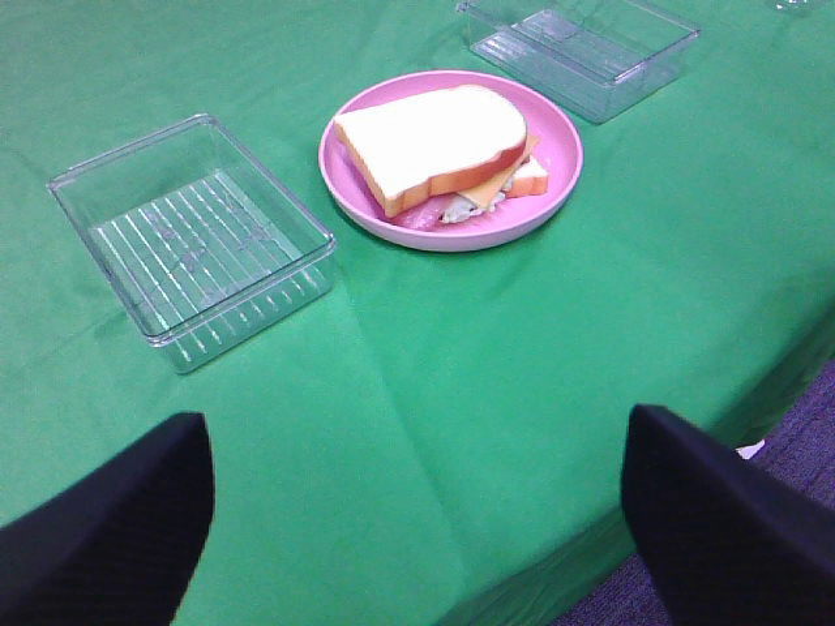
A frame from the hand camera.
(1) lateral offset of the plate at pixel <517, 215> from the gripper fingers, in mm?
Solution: right by 85 mm
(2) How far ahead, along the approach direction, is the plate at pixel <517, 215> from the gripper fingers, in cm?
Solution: 38.5 cm
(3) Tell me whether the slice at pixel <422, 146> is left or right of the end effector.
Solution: right
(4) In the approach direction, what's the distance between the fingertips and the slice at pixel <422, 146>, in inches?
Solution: 15.5 in
